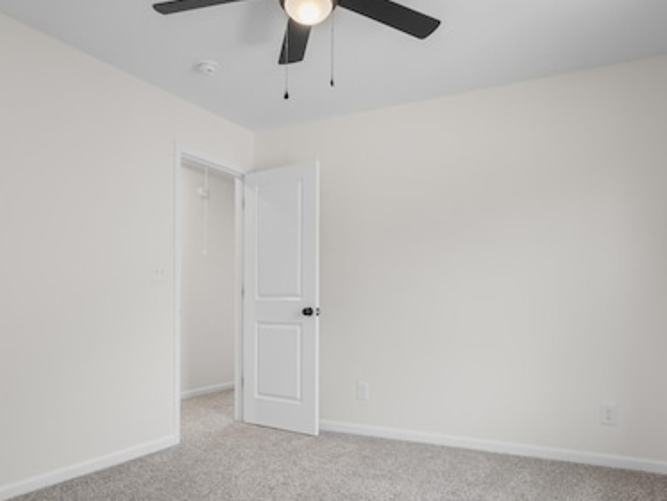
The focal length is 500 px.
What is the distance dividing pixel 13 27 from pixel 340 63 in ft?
5.75

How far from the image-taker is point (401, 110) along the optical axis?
380 centimetres

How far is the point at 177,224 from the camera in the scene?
3531 millimetres

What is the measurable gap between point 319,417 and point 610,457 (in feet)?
6.60

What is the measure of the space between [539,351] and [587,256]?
25.8 inches

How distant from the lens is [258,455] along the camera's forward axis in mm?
3123

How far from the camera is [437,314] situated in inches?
139

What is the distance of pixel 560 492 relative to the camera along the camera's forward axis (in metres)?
2.51

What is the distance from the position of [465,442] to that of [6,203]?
311 cm

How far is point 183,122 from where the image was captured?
3.69 metres

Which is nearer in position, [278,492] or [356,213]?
[278,492]

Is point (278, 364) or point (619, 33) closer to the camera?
point (619, 33)

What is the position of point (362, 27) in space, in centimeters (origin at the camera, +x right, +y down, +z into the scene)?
(15, -114, 275)

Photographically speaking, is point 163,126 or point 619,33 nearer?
point 619,33

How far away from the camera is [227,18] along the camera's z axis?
2657 millimetres

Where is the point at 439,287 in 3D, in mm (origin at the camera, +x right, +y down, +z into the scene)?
(741, 273, 3535)

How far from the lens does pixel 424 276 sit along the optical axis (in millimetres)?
3594

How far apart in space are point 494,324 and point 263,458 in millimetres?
1747

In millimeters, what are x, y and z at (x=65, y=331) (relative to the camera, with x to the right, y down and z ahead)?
(-1524, 470, 2783)

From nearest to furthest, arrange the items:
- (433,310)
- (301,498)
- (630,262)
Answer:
1. (301,498)
2. (630,262)
3. (433,310)

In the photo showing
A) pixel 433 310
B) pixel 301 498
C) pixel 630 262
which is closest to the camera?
pixel 301 498

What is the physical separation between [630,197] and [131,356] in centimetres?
322

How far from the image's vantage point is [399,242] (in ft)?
12.2
